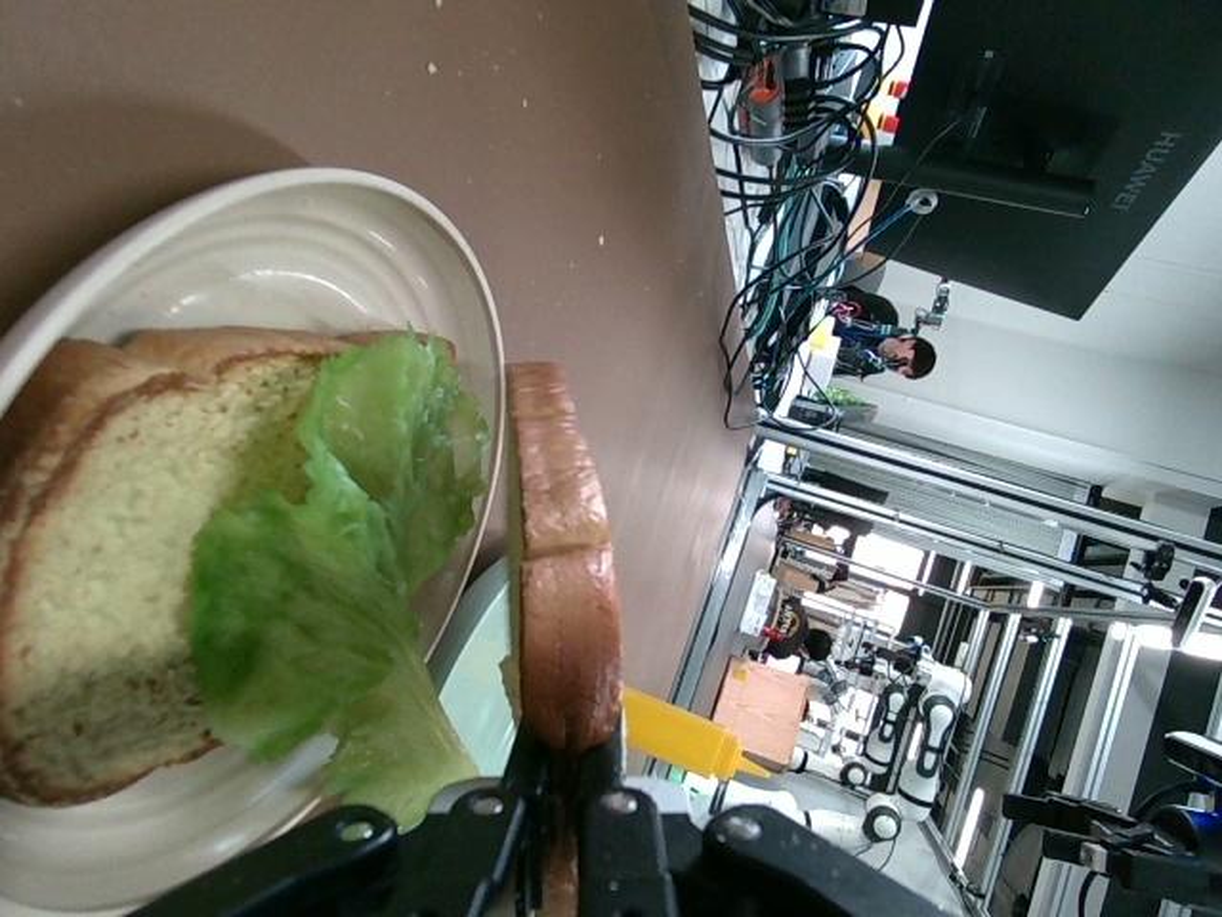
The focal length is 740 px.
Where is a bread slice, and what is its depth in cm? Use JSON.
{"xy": [125, 469], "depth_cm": 14.4}
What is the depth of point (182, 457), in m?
0.156
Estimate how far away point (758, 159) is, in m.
0.694
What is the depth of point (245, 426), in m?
0.171
